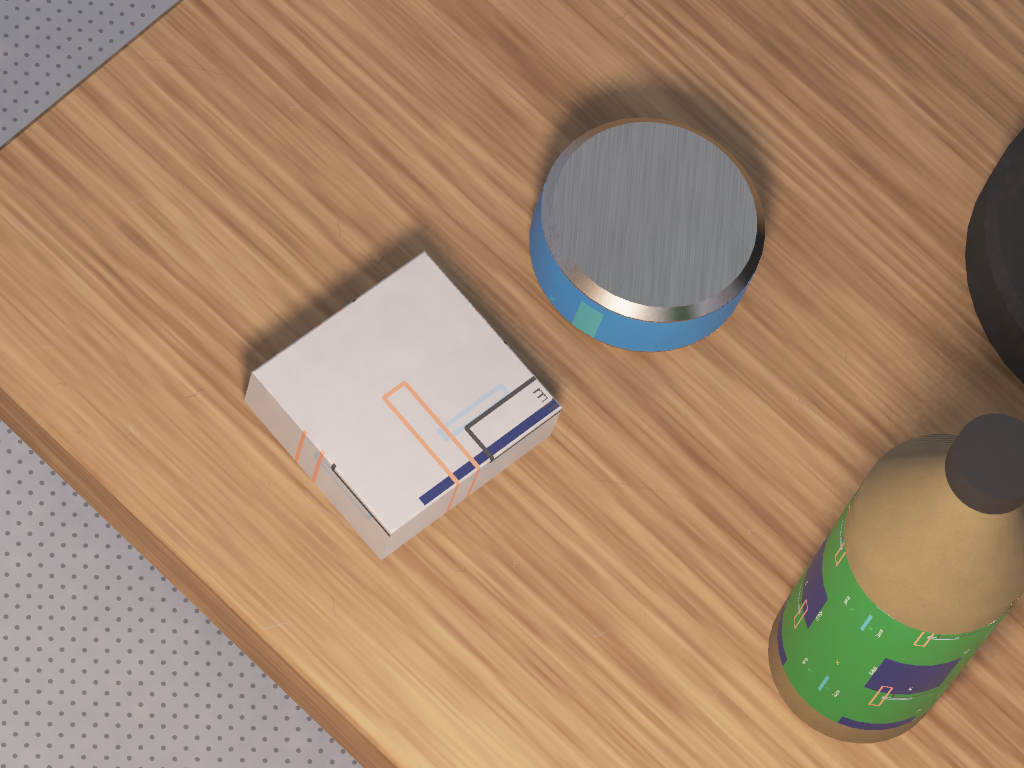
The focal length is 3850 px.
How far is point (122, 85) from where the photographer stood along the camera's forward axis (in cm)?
145.1

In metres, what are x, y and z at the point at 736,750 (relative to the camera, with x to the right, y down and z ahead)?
(0.081, 0.132, 1.382)

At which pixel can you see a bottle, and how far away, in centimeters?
(905, 583), 127.0 centimeters

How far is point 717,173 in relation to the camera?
1438mm

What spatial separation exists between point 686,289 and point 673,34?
132mm

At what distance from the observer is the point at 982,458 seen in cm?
123.3

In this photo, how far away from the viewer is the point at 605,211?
142.3 cm

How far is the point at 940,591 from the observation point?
1.27 m

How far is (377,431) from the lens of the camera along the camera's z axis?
1.38 meters

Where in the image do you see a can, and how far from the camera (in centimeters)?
[646,234], 142.2 centimeters

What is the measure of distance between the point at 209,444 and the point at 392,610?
0.09 metres

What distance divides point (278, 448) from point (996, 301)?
0.28 meters

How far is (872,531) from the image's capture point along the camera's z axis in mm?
1274

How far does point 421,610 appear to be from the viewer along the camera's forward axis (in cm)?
138.4

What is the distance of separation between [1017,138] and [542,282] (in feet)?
0.63

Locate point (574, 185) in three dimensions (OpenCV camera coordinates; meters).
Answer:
(0.023, -0.074, 1.426)
